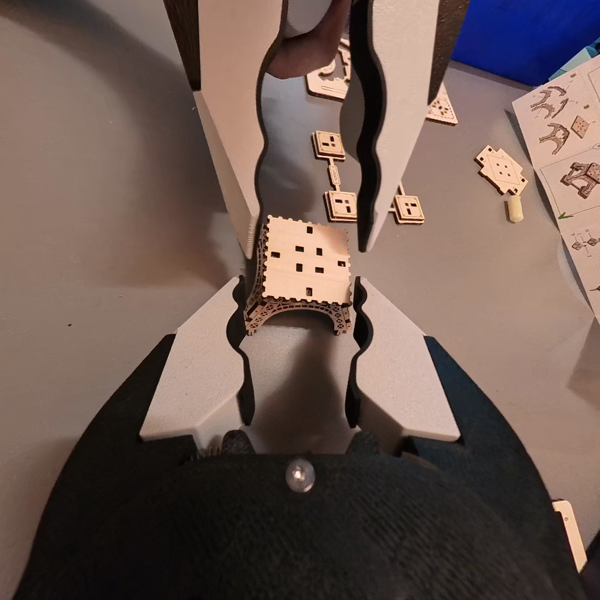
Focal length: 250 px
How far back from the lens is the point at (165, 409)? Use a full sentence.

The camera sees the point at (165, 409) at a depth of 6.6cm.

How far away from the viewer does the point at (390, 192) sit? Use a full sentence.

The estimated depth of the point at (390, 192) from the camera is 11.6cm.

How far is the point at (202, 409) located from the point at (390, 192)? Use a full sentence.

The direct distance between the point at (202, 409) and the point at (390, 192) works out to 11.4cm.

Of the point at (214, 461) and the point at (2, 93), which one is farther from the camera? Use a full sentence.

Comparing the point at (2, 93) with the point at (214, 461), the object at greater depth is the point at (2, 93).

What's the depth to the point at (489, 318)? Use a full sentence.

The image puts the point at (489, 318) at a depth of 19.6cm.

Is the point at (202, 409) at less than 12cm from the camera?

Yes.

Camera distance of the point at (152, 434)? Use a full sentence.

Looking through the camera, the point at (152, 434) is about 6.0cm away.

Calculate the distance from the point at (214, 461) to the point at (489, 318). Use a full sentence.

The direct distance between the point at (214, 461) and the point at (489, 318) works out to 22.0cm.

